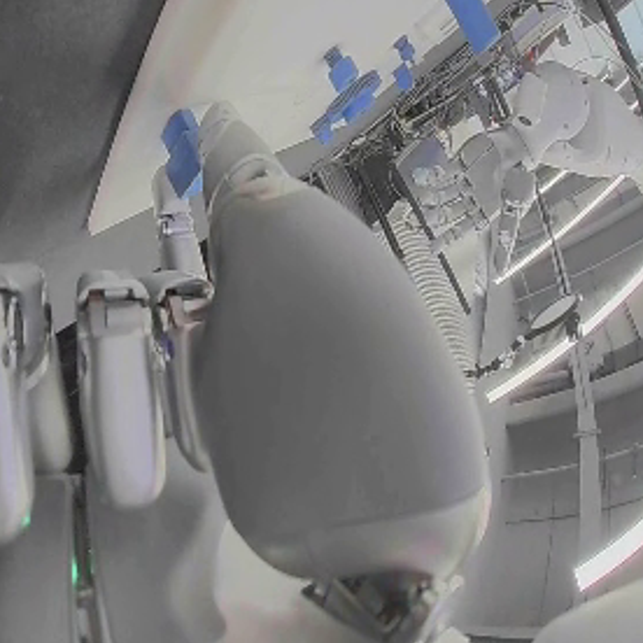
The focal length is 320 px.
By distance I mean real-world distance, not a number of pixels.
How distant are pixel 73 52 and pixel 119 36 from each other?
0.015m

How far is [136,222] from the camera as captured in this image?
20.7cm

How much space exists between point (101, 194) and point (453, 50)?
25.73 inches

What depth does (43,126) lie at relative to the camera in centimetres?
6.4

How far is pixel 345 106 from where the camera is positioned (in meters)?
0.258

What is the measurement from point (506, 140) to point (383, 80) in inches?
7.24

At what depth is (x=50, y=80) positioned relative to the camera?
0.173 feet

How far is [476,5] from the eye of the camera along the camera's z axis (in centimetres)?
11.2

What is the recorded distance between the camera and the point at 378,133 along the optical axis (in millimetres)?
897

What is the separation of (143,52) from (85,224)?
114 millimetres

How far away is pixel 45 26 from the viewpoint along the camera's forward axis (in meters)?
0.039

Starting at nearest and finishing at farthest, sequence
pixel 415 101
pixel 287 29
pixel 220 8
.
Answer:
pixel 220 8 → pixel 287 29 → pixel 415 101

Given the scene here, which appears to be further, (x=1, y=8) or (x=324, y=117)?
(x=324, y=117)

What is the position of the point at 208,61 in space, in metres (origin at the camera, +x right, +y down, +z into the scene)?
(-0.030, -0.059, 0.071)

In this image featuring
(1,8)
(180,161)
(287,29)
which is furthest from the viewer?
(180,161)

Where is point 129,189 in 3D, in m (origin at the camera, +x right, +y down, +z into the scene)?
(-0.102, -0.054, 0.139)

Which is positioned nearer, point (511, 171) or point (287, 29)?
point (287, 29)

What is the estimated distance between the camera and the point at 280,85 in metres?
0.118

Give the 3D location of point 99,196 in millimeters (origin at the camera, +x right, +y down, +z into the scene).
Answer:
(-111, -47, 125)

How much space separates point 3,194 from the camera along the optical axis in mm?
71

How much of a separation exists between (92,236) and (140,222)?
5.4cm

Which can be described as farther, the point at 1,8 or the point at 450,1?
the point at 450,1

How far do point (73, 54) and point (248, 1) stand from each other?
0.167ft
